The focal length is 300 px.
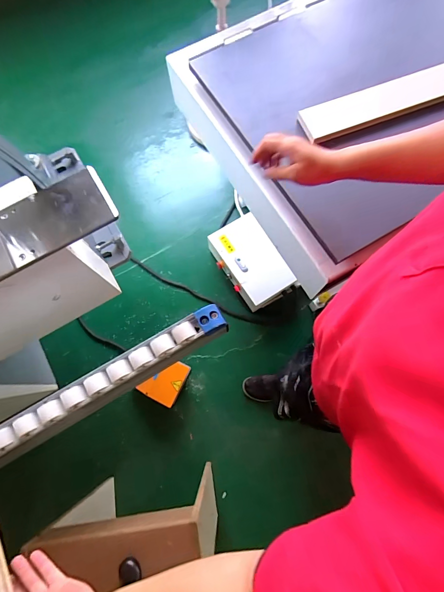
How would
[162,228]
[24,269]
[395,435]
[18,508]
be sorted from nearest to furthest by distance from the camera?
[395,435] < [24,269] < [18,508] < [162,228]

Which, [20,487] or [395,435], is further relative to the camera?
[20,487]

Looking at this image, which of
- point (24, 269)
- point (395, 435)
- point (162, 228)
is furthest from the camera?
point (162, 228)

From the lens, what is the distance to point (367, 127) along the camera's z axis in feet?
2.222

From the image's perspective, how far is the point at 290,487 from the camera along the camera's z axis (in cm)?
131.3

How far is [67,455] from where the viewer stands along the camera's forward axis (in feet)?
4.235

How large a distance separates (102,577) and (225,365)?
34.94 inches

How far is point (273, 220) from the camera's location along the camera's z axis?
735mm

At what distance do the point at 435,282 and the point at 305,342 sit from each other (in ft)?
4.334

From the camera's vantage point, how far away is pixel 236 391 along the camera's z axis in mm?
1495

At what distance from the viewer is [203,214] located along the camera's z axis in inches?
71.75

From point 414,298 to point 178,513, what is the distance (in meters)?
0.880

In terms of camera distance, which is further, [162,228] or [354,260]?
[162,228]

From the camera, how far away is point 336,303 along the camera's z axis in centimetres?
43.1

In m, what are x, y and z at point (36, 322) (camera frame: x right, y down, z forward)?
(-0.451, 0.064, 0.732)

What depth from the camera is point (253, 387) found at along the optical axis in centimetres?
140.8

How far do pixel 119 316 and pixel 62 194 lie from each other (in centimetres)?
106.1

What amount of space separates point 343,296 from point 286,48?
31.31 inches

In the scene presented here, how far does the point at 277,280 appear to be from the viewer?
144.3 cm

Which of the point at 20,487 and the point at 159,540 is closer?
the point at 159,540

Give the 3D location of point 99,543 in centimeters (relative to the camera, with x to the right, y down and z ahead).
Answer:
(-30.9, 62.5, 76.2)

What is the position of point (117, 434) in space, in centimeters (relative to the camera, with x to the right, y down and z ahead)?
(-47.3, 62.8, 136.9)

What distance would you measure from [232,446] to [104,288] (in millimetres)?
1025
